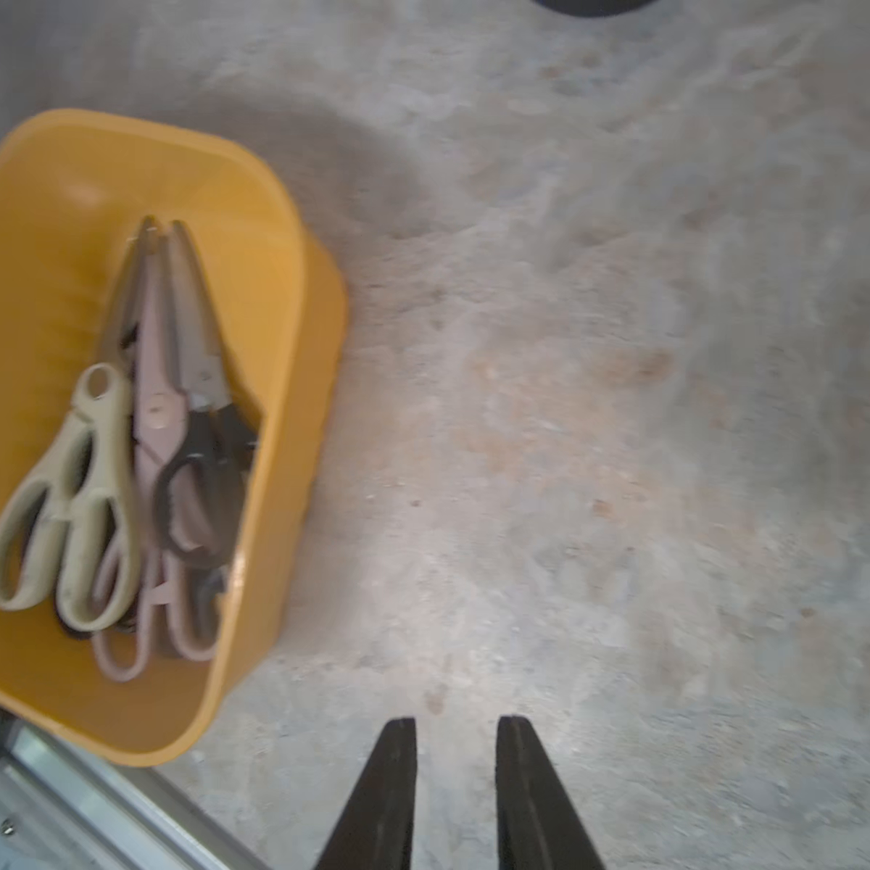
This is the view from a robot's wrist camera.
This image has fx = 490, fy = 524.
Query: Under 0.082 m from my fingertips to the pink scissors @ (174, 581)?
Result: No
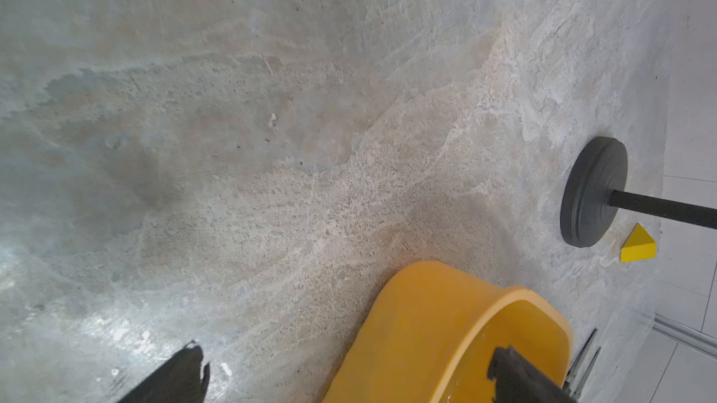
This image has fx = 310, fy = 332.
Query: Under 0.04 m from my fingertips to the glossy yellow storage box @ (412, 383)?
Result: No
